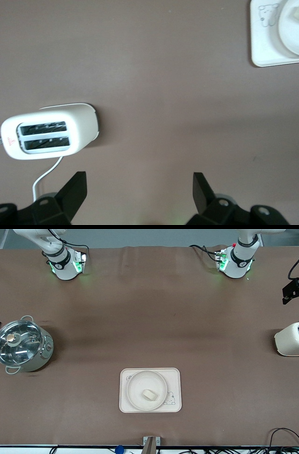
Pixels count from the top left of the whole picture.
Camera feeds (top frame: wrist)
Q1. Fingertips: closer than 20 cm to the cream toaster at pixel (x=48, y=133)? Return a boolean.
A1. false

